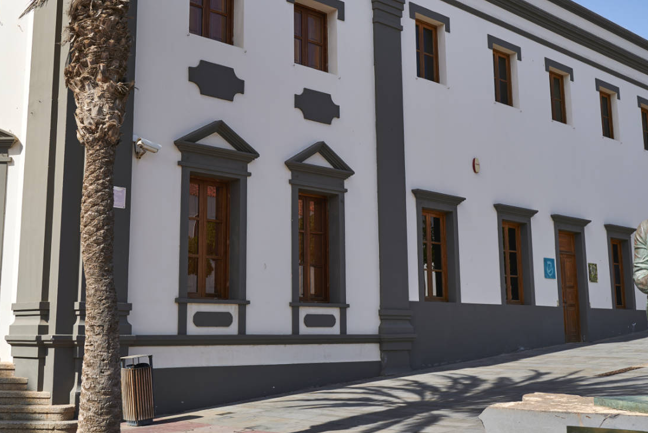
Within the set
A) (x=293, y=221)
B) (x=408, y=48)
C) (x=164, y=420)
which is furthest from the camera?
(x=408, y=48)

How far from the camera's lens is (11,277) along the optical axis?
10959 mm

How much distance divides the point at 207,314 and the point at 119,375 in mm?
4001

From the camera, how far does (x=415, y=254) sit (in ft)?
50.8

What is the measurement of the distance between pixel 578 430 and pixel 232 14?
9938 millimetres

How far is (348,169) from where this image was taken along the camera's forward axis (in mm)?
14338

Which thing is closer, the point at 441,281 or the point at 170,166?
the point at 170,166

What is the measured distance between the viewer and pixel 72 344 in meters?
10.5

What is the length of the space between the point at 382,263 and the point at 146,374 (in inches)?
219

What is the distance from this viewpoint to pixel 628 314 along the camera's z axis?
2093 centimetres

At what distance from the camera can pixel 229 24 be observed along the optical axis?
13.4 metres

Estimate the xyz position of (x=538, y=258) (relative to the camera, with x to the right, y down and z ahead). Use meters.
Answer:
(4.59, 0.88, 18.36)

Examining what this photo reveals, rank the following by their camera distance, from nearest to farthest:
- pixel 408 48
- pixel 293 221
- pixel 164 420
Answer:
pixel 164 420, pixel 293 221, pixel 408 48

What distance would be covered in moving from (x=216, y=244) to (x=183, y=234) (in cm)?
85

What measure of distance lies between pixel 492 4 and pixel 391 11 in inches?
144

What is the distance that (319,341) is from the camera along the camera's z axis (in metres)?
13.5

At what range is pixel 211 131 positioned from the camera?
12.4 metres

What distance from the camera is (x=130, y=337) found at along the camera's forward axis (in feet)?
36.2

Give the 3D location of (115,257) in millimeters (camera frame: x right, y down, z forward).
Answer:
(-2738, 538, 11025)

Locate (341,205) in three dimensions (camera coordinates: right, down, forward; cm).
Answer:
(28, -19, 1418)

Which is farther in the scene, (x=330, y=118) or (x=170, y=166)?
(x=330, y=118)

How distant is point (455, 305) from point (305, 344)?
13.0 ft

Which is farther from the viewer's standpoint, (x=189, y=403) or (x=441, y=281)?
(x=441, y=281)
